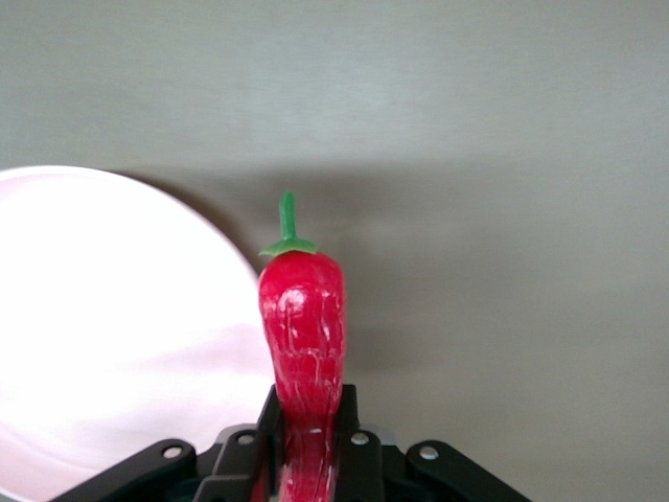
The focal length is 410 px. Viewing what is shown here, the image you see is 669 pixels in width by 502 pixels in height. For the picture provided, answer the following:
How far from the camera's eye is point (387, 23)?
0.635 ft

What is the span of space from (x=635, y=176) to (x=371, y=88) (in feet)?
0.489

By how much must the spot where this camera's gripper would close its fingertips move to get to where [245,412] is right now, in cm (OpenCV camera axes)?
(-4.2, 2.6, 6.2)

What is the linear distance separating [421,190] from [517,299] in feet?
0.280

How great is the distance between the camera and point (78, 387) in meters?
0.226

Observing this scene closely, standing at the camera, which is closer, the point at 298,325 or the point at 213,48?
the point at 298,325

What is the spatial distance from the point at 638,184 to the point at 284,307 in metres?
0.208

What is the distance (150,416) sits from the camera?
0.763 feet

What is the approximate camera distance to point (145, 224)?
7.88 inches

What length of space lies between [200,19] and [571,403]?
299mm

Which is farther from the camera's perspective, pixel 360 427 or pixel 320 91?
pixel 320 91

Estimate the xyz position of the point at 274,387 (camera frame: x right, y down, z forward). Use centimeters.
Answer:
(-2.4, 5.0, 15.4)

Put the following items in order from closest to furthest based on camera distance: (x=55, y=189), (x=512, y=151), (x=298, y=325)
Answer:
1. (x=298, y=325)
2. (x=55, y=189)
3. (x=512, y=151)

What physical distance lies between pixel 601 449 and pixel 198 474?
26.5 centimetres

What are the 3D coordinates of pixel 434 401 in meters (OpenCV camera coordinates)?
(0.059, 0.089, 0.246)

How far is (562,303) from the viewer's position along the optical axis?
23.3 centimetres

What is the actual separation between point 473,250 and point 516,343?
0.065m

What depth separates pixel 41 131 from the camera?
20.1cm

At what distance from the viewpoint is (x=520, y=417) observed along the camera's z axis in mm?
251

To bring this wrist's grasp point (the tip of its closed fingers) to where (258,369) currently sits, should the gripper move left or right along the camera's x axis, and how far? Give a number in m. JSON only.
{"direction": "left", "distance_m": 0.032}

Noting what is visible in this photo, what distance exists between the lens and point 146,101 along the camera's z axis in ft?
0.653

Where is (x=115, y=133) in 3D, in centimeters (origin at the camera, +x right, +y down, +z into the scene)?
(-11.2, -6.1, 20.2)

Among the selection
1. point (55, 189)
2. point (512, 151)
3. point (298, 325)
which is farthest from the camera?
point (512, 151)

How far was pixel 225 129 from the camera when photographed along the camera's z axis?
0.667 ft

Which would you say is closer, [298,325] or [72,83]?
[298,325]

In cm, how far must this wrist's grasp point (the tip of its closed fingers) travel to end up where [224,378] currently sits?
8.2

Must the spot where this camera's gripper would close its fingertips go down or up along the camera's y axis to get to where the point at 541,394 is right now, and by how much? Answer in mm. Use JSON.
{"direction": "down", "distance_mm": 23}
